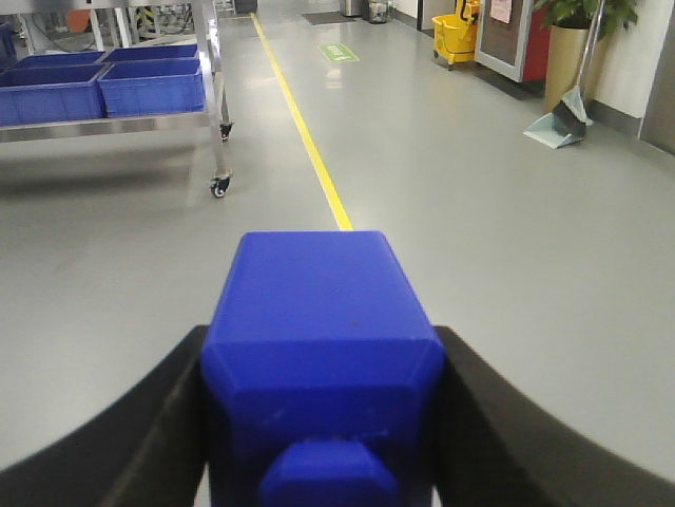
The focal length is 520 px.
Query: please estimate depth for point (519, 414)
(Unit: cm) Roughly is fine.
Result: around 8cm
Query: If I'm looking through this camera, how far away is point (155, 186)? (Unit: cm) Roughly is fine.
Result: around 249cm
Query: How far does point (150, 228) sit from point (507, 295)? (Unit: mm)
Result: around 1404mm
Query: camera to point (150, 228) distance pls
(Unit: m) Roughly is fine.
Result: around 2.15m
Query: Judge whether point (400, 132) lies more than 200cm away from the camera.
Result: yes
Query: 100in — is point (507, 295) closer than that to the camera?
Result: yes
